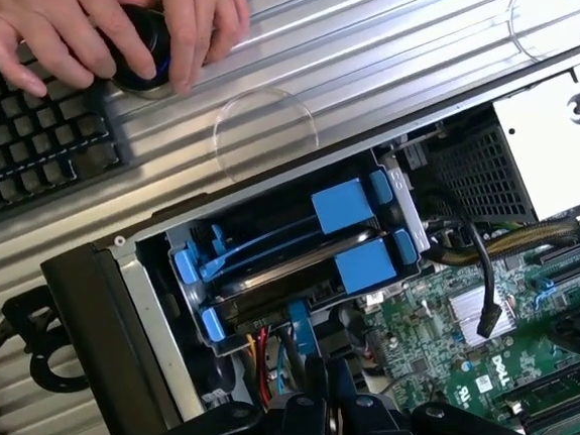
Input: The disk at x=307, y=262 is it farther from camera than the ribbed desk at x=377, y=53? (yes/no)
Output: No
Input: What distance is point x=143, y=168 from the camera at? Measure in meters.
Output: 0.363 meters
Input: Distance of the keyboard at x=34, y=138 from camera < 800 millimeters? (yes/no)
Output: Yes
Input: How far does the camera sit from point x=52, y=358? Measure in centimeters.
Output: 35.1 centimeters
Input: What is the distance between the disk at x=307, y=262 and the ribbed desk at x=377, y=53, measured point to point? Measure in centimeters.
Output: 24.9 centimeters
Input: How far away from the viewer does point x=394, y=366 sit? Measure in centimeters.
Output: 33.9 centimeters
